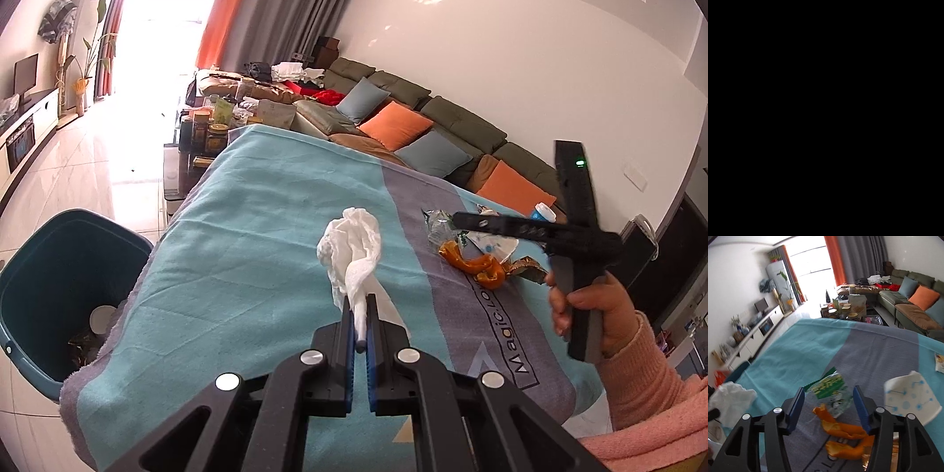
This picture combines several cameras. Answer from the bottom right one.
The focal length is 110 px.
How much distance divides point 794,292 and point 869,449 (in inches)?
147.20

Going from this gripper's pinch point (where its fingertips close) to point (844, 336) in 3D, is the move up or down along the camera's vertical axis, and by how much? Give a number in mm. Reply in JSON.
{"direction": "up", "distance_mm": 88}

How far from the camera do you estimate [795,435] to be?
0.127 meters

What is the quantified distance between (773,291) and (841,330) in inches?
121.49

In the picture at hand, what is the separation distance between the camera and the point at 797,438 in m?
0.123

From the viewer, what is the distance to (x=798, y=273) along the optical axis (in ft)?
9.630

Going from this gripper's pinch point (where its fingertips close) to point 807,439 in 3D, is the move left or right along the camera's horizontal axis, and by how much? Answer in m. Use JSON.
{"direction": "left", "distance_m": 0.030}

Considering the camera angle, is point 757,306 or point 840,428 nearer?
point 840,428

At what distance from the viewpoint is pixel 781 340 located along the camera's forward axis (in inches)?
12.66

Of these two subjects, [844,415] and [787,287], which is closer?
[844,415]

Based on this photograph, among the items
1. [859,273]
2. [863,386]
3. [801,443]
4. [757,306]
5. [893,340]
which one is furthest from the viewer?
[859,273]

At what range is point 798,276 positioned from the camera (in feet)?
9.686

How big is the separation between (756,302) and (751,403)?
9.111 feet

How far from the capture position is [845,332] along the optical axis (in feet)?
0.914

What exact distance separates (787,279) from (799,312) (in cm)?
117.5

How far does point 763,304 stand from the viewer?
2235 millimetres

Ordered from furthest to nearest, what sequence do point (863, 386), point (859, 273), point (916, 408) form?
point (859, 273)
point (863, 386)
point (916, 408)

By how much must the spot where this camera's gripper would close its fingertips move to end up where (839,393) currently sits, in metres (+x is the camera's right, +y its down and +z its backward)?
(0.015, 0.008, -0.018)

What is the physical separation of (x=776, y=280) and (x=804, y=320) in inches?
123.78

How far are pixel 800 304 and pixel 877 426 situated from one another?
12.496 feet

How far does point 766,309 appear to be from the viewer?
7.775 feet

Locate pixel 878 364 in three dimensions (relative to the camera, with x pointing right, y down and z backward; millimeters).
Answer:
(96, 18, -189)

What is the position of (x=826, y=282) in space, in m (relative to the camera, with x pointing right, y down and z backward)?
(0.020, -2.392, -3.179)

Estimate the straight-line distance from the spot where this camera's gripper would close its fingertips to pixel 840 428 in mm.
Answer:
51

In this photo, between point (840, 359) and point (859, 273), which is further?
point (859, 273)

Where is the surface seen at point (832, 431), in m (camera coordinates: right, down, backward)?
(0.008, 0.097, -0.115)

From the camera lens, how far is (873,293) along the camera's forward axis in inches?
71.01
